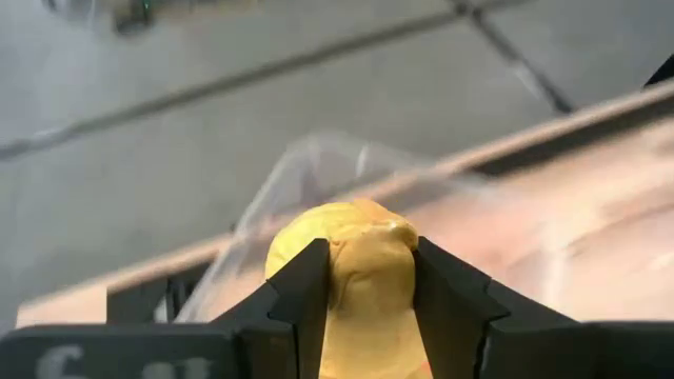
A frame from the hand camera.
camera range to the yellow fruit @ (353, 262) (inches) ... 4
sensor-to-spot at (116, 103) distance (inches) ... 75
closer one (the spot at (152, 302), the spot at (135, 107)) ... spot at (152, 302)
